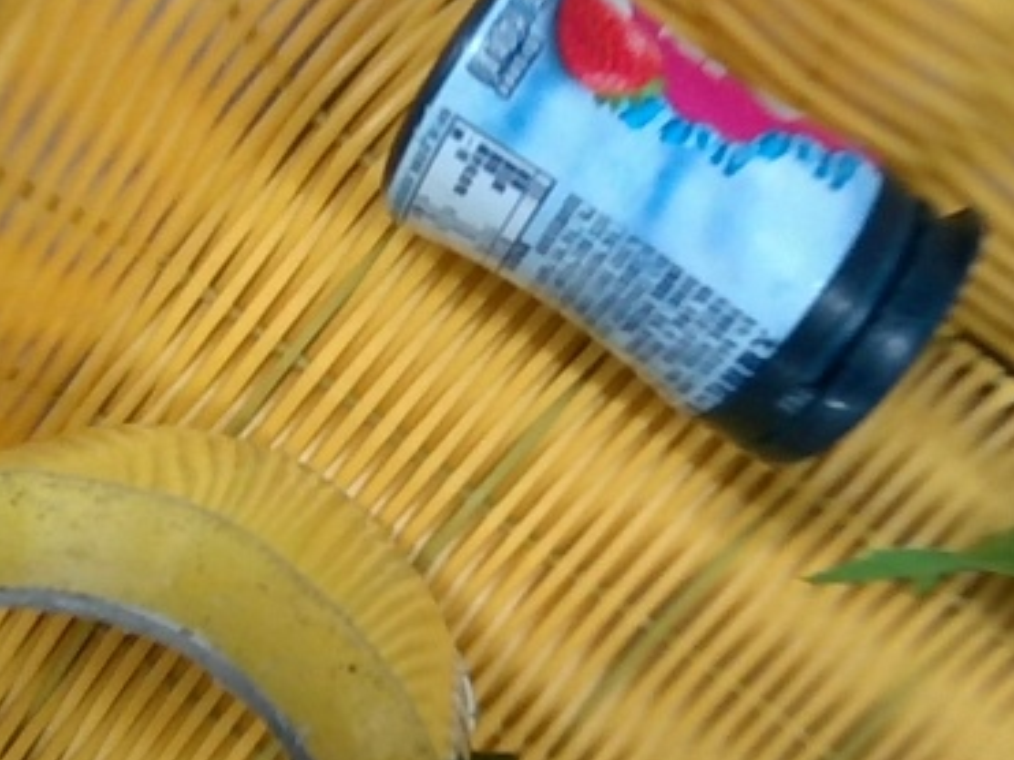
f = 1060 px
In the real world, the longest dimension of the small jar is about 8 cm.
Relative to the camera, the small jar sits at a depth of 15 cm.
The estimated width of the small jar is 4 cm.
